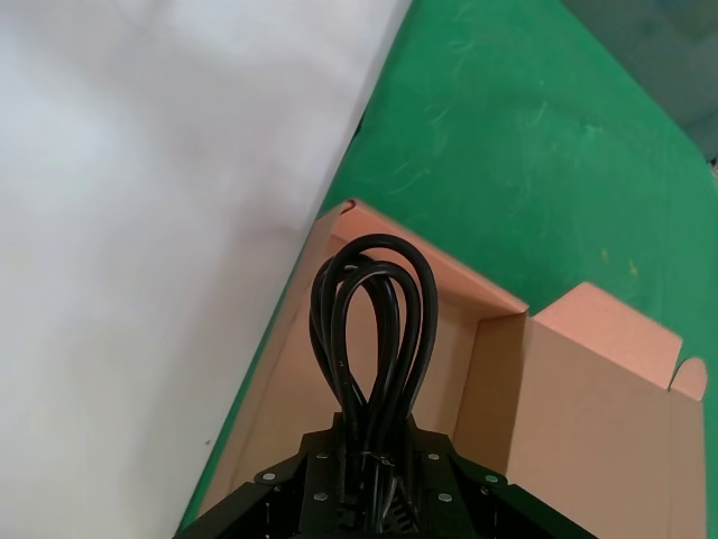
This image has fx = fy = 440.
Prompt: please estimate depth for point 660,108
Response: 0.655 m.

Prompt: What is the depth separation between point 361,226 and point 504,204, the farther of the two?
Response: 0.144 m.

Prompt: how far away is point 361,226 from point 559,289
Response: 0.264 m.

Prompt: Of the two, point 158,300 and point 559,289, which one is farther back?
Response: Point 559,289.

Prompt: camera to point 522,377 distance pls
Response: 0.330 m.

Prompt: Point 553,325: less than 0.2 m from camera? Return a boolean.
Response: False

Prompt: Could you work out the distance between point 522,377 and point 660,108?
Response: 0.566 m.

